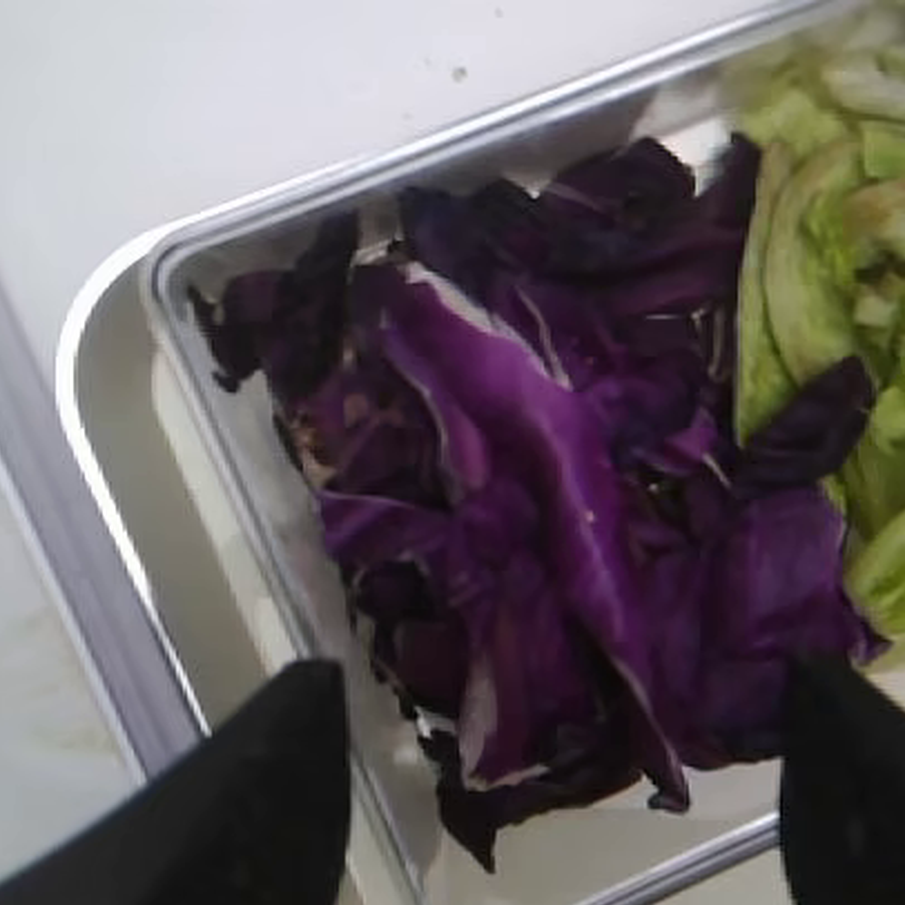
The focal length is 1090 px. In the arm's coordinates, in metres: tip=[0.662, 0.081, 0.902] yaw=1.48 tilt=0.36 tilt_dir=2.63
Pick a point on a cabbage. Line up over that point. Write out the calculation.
Cabbage: at (560, 536)
Where the gripper would land: (497, 619)
Error right in the image ≈ 0.011 m
Error up in the image ≈ 0.015 m
Image right, in the arm's axes = (cos(yaw), sin(yaw)) = (cos(1.48), sin(1.48)) = (0.091, 0.996)
Image up, in the arm's axes = (-sin(yaw), cos(yaw)) = (-0.996, 0.091)
Move = error right · image right + error up · image up = 0.011 · (0.091, 0.996) + 0.015 · (-0.996, 0.091) = (-0.014, 0.012) m
Goal = tip + move = (0.662, 0.081) + (-0.014, 0.012) = (0.648, 0.093) m
Length of the move = √((-0.014)² + 0.012²) = 0.018 m
Lined up before moving (within 0.02 m)? 0.018 < 0.02, so yes
